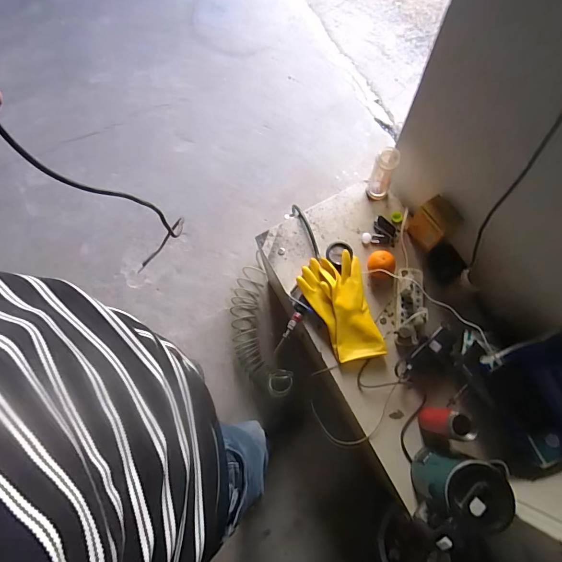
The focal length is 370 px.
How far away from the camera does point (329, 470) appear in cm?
101.0

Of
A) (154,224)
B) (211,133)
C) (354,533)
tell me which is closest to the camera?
(354,533)

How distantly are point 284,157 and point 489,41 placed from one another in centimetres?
87.8

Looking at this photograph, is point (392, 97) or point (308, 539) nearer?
point (308, 539)

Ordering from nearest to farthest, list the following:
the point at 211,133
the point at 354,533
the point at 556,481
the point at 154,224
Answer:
the point at 556,481, the point at 354,533, the point at 154,224, the point at 211,133

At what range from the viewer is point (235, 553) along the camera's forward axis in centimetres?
103.5

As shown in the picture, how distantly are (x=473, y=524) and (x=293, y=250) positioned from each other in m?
0.660

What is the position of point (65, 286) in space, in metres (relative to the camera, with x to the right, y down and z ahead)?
(-0.191, 0.004, 0.324)

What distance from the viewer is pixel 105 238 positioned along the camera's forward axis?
4.745ft

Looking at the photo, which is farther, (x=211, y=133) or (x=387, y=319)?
(x=211, y=133)

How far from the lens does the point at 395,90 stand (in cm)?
143.9

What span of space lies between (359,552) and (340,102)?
151.9 cm

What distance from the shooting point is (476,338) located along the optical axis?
0.795m

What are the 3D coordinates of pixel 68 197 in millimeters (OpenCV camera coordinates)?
(-851, -333, 1463)

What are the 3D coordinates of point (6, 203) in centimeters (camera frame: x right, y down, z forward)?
(-112.9, -31.8, 150.3)

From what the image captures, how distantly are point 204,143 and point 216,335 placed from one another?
0.777 meters

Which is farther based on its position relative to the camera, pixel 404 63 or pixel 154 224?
pixel 404 63

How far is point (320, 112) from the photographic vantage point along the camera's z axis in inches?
58.11

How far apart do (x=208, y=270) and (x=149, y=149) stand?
599mm

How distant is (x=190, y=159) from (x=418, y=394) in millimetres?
1180

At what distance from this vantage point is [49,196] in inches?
58.34

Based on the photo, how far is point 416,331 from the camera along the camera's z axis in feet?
2.921

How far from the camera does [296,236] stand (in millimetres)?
954
